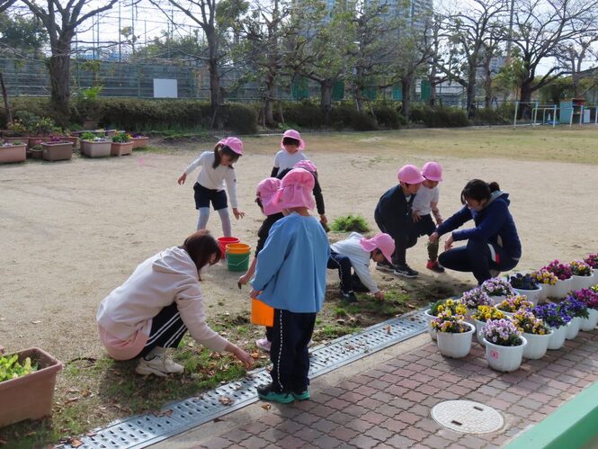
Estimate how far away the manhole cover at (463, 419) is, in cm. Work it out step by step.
Edge pixels: (430, 414), (504, 419)
Physical size ~ 40.4 cm
Size in the image = sqrt((504 - 430)**2 + (419 - 414)**2) = 74 px
Focal length ~ 630 px
Distance = focal length * physical size / size in the image = 630 * 40.4 / 74 = 343.9 cm
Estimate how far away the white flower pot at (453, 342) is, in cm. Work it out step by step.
Edge pixels: (436, 332), (474, 332)
Physical size ~ 25.7 cm
Size in the image = 474 - 436 = 38 px
Distance = focal length * physical size / size in the image = 630 * 25.7 / 38 = 426.1 cm
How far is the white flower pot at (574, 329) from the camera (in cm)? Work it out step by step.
Edge pixels: (574, 317), (571, 339)
Physical size ~ 16.4 cm
Size in the image = sqrt((574 - 571)**2 + (339 - 317)**2) = 22 px
Distance = focal length * physical size / size in the image = 630 * 16.4 / 22 = 469.6 cm
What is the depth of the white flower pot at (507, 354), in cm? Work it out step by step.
Edge pixels: (483, 341), (526, 341)
Physical size ~ 27.9 cm
Size in the image = 526 - 483 = 43 px
Distance = focal length * physical size / size in the image = 630 * 27.9 / 43 = 408.8 cm
